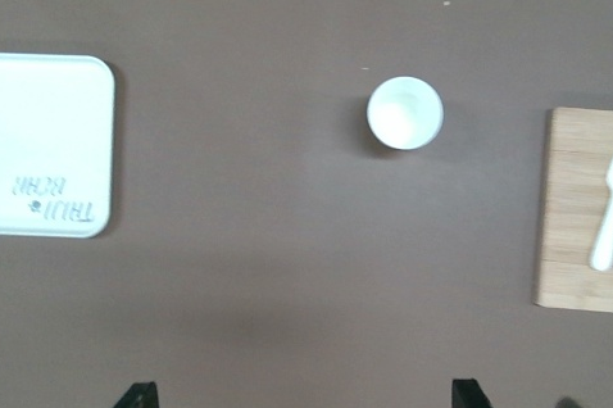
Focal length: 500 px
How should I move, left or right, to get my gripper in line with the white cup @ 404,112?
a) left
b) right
b

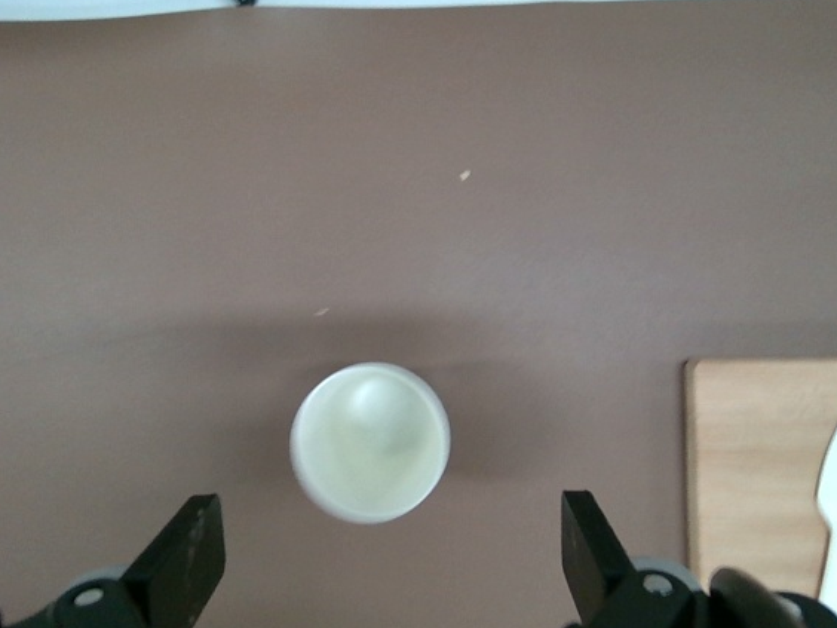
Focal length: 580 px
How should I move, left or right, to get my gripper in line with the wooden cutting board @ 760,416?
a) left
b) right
b

